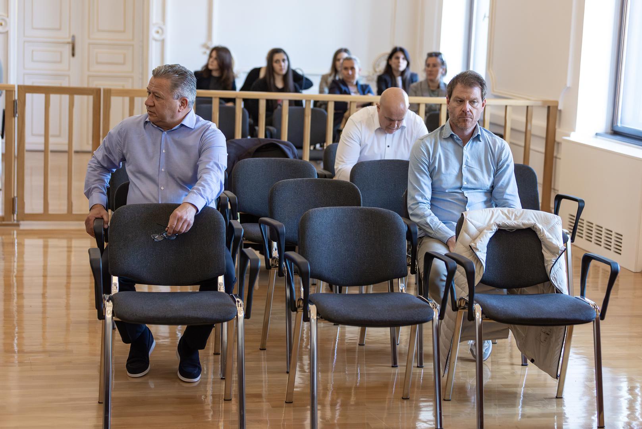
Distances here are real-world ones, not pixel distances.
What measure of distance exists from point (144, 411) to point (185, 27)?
6.95m

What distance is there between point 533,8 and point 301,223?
451 centimetres

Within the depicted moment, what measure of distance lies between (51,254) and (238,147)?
1.47 metres

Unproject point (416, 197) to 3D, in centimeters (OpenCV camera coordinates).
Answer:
(44, -8, 348)

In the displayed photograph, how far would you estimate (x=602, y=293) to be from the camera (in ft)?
15.4

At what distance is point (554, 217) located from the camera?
317 centimetres

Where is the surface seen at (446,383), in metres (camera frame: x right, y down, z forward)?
(0.52, 0.70, 3.13)

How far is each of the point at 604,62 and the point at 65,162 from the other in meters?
5.87

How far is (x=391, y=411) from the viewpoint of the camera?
9.81ft

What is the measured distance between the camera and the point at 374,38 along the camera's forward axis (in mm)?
9586

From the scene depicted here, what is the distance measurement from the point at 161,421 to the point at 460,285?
1285 millimetres

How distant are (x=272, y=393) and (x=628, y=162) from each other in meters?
3.31

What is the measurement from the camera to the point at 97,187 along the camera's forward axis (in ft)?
10.8

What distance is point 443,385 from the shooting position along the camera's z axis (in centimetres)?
323

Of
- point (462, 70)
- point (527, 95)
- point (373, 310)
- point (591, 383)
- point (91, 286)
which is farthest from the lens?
point (462, 70)

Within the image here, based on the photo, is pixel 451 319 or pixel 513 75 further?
pixel 513 75

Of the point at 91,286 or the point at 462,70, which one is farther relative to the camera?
the point at 462,70

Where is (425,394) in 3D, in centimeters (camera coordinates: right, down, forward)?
(43, 75, 317)

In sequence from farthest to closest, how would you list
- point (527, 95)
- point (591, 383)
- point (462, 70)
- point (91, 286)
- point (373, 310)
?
point (462, 70)
point (527, 95)
point (91, 286)
point (591, 383)
point (373, 310)

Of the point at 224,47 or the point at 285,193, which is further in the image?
the point at 224,47

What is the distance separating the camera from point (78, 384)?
3.11m

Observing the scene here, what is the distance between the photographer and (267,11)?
30.5ft

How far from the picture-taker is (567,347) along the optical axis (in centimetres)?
314
